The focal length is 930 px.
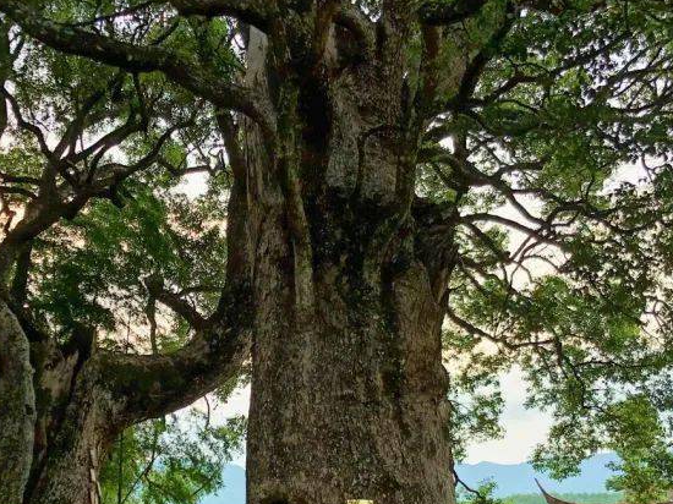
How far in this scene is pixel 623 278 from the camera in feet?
33.6

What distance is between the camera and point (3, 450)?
10324mm

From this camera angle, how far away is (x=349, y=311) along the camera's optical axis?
6831 millimetres

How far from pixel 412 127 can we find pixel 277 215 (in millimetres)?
1349

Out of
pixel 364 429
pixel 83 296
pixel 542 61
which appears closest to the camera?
pixel 364 429

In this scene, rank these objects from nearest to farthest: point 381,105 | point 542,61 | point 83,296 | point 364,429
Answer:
point 364,429 → point 381,105 → point 542,61 → point 83,296

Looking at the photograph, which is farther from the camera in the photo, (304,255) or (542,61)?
(542,61)

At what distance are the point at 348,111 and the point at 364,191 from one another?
3.11ft

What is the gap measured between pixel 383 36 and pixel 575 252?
12.2ft

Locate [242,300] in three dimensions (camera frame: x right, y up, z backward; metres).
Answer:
(-1.16, -0.60, -11.43)

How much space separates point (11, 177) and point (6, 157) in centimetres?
103

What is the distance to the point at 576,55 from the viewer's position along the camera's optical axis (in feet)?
30.6

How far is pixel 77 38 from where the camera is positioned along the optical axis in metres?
6.08

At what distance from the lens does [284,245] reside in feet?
23.7

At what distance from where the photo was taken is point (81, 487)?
399 inches

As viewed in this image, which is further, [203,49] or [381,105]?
[203,49]

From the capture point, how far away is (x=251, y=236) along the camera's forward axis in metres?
8.07

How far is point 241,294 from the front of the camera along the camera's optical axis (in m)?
11.4

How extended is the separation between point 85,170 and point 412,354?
721 cm

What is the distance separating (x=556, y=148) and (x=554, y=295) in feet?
13.6

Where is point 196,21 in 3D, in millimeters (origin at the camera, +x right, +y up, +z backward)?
(-1479, 2399, -9878)

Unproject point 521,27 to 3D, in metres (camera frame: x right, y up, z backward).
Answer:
(1.60, 1.95, -8.70)

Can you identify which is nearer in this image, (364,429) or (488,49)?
(364,429)
